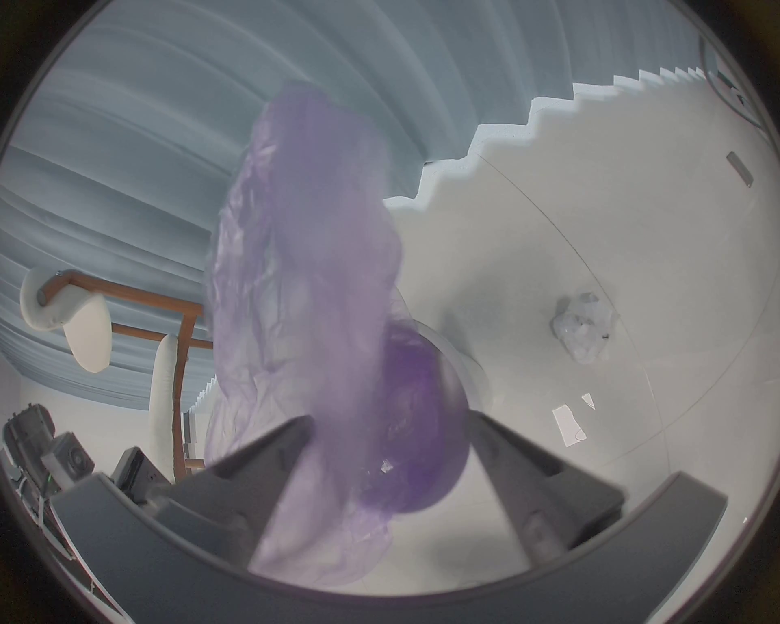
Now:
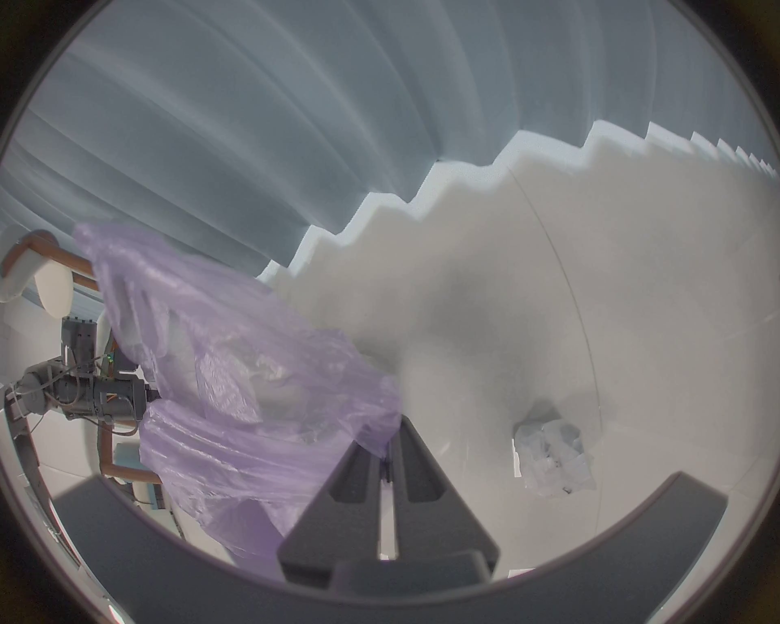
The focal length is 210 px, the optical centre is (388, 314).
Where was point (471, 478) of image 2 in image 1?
[535, 376]
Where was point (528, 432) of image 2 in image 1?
[561, 318]
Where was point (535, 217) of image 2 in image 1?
[510, 183]
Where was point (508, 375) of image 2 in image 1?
[530, 290]
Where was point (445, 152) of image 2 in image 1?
[430, 155]
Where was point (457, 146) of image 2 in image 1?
[438, 149]
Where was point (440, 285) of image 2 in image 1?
[458, 249]
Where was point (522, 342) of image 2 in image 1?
[531, 265]
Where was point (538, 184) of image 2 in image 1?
[505, 160]
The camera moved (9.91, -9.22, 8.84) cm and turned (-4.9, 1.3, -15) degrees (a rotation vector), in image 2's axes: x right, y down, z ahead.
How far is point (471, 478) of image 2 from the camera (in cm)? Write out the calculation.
In image 1: (535, 376)
Lens distortion: too large to triangulate
Depth ≈ 24.3 cm
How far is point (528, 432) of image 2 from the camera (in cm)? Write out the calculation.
In image 1: (561, 318)
Lens distortion: too large to triangulate
Depth ≈ 21.3 cm
